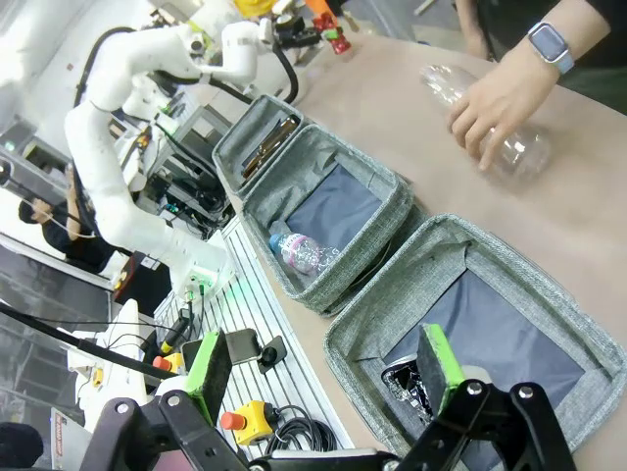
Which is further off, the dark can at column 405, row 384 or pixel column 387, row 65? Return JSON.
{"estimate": "pixel column 387, row 65"}
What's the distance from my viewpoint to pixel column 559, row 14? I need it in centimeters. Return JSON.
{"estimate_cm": 27.8}
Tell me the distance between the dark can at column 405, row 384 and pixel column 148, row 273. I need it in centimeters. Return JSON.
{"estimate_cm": 229.2}
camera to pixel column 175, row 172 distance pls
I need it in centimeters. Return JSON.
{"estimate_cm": 247.1}
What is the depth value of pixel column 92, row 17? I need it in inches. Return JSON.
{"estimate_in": 151.0}
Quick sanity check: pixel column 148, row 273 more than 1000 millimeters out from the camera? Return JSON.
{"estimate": true}
